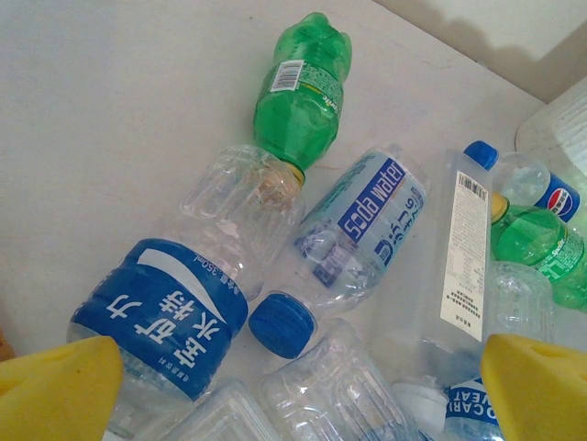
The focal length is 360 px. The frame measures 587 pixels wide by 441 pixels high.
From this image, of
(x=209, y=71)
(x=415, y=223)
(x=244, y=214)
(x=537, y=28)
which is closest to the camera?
(x=244, y=214)

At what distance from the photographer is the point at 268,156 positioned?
0.193 meters

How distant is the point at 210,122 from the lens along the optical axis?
25.9cm

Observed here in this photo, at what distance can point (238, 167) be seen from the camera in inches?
7.23

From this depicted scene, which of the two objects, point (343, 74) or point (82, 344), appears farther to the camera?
point (343, 74)

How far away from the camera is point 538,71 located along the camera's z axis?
1.875 feet

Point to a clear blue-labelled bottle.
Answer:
(170, 317)

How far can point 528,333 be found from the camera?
0.239m

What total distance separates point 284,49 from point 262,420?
240 mm

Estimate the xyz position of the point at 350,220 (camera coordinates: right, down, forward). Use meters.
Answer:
(0.033, 0.000, 0.207)

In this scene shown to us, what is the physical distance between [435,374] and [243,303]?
4.95 inches

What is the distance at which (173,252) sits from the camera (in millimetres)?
149

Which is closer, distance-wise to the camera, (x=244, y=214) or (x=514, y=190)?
(x=244, y=214)

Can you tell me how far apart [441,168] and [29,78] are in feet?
0.931

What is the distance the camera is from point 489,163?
337 millimetres

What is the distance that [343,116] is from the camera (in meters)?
0.330

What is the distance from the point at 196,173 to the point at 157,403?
143 millimetres

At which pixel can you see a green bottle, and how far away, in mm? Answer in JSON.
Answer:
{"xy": [303, 93], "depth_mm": 230}

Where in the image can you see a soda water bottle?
[359, 230]

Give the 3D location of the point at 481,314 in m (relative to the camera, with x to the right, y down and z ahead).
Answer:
(0.116, 0.059, 0.222)
